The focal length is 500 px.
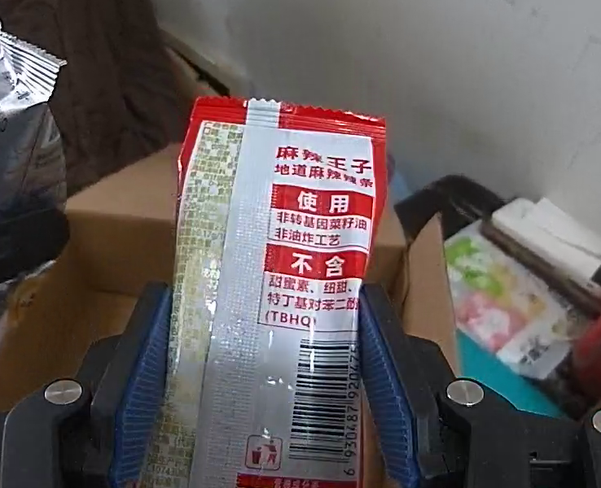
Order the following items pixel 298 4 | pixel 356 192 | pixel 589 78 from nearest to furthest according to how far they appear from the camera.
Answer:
pixel 356 192, pixel 589 78, pixel 298 4

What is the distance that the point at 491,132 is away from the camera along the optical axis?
1.607ft

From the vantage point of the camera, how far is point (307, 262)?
0.395 ft

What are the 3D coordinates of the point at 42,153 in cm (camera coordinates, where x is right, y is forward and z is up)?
(-7.7, 13.5, 2.5)

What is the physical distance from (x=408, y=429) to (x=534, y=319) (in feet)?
1.189

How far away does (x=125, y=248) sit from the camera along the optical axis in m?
0.335

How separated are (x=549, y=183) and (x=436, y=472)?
1.504 ft

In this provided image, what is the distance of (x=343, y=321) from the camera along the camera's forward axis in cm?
11.5

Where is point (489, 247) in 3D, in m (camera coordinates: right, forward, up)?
(0.176, 0.445, -0.008)

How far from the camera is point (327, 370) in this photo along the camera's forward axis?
0.365ft

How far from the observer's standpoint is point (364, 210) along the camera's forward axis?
12.9cm

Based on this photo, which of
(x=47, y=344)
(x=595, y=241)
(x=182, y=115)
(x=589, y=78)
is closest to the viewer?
(x=47, y=344)

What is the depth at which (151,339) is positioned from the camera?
0.313 feet

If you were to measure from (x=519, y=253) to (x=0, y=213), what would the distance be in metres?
0.415

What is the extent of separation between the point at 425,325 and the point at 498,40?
1.046 feet

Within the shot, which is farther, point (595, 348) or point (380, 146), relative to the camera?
point (595, 348)

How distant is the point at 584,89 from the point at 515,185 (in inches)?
5.44

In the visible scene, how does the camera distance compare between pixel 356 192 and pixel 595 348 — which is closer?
pixel 356 192

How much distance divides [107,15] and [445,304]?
709 millimetres

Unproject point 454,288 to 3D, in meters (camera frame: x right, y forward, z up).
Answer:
(0.131, 0.412, -0.040)

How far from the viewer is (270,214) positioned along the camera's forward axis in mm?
125

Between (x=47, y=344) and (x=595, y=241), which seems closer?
(x=47, y=344)

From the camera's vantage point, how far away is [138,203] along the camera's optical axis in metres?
0.324
